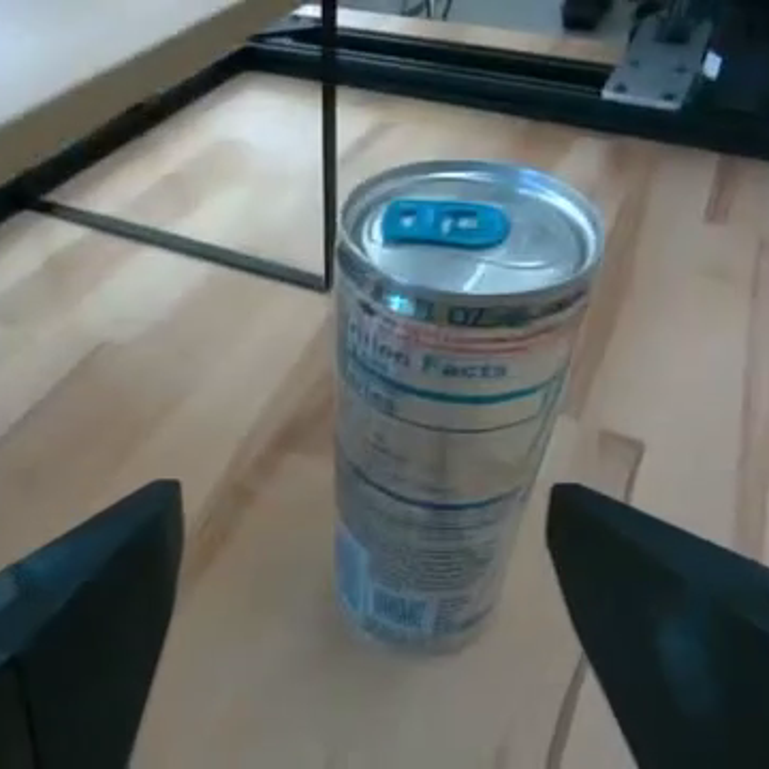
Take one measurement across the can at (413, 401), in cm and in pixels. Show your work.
Actual size ≈ 4.8 cm
Opposite edges: (337, 394), (554, 414)
Size in pixels = sqrt((554 - 337)^2 + (414 - 394)^2) = 218 px
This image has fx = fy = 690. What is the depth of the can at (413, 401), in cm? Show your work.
Distance from the camera = focal length * actual size / size in pixels = 690 * 4.8 / 218 = 15.2 cm
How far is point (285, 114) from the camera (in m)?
0.505
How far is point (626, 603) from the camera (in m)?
0.084
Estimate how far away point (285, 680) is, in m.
0.210
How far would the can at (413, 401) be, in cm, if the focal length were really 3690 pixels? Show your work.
Distance from the camera = focal length * actual size / size in pixels = 3690 * 4.8 / 218 = 81.2 cm
